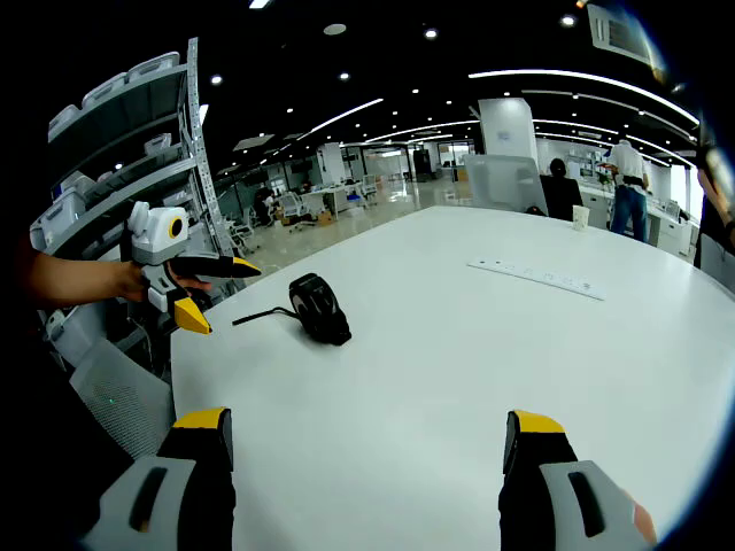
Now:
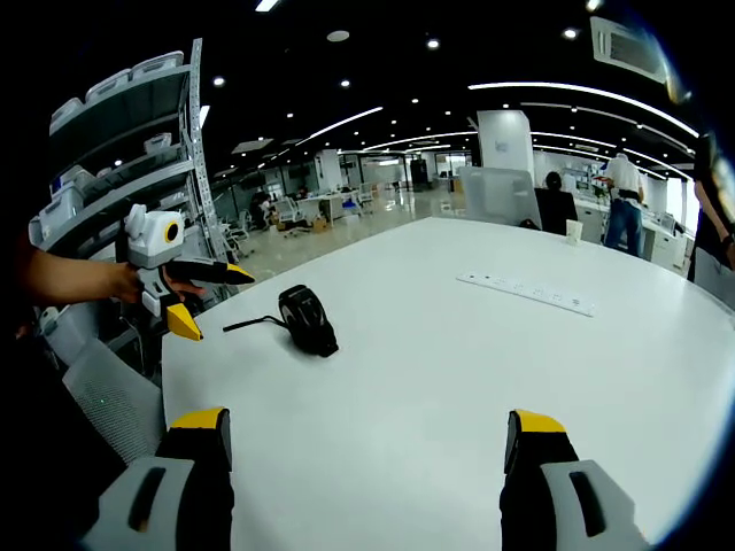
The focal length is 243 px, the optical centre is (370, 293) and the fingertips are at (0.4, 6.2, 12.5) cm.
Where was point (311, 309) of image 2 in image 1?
[323, 297]
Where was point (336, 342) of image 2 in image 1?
[349, 330]
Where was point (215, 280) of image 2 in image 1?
[221, 275]
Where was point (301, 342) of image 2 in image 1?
[313, 331]
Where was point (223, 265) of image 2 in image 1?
[229, 259]
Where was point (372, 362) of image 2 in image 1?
[385, 349]
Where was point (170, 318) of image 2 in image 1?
[178, 313]
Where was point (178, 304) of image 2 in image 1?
[185, 299]
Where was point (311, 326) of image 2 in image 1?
[324, 314]
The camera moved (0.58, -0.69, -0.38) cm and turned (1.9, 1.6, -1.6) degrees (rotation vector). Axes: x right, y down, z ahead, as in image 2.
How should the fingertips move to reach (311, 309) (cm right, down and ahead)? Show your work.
Match in image 1: (323, 297)
Lens distortion: small
Without the rotation = (323, 297) rotated by (-1.9, -1.6, 1.6) degrees = (316, 304)
Disparity in x = 316 - 311 = 5 px, too small to triangulate
Depth by eye ≈ 32.1 cm
Right of the camera = (x - centre x) × depth / focal length = (311 - 370) × 32.1 / 243 = -7.8 cm
Down from the camera = (y - centre y) × depth / focal length = (309 - 293) × 32.1 / 243 = 2.1 cm
From the fingertips = (right, down, depth) - fingertips = (-7.8, 2.1, 32.1) - (0.4, 6.2, 12.5) = (-8.2, -4.1, 19.6) cm
Between the fingers? no
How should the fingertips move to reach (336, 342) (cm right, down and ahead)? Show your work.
Match in image 1: (349, 330)
Lens distortion: small
Without the rotation = (349, 330) rotated by (-1.9, -1.6, 1.6) degrees = (341, 338)
Disparity in x = 341 - 336 = 5 px, too small to triangulate
Depth by eye ≈ 35.2 cm
Right of the camera ≈ -4.9 cm
Down from the camera ≈ 7.3 cm
From the fingertips = (right, down, depth) - fingertips = (-4.9, 7.3, 35.2) - (0.4, 6.2, 12.5) = (-5.3, 1.1, 22.7) cm
Between the fingers? no
